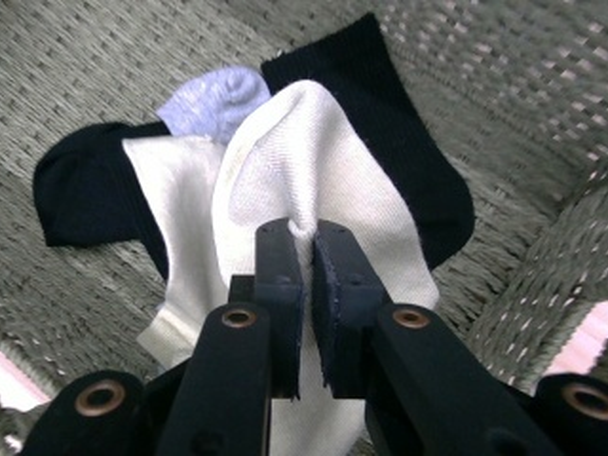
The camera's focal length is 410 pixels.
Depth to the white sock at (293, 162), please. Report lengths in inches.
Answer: 4.7 inches
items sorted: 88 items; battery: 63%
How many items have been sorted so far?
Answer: 88 items have been sorted.
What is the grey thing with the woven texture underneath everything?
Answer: It looks like a woven basket.
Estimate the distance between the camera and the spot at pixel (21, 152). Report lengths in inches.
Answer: 9.7 inches
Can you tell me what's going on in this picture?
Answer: A dark two-jawed gripper is pinching a white sock above a few other socks in a grey woven basket.
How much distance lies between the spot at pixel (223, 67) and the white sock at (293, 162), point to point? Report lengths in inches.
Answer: 6.5 inches
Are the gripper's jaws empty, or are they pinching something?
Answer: They are pinching a piece of white fabric.
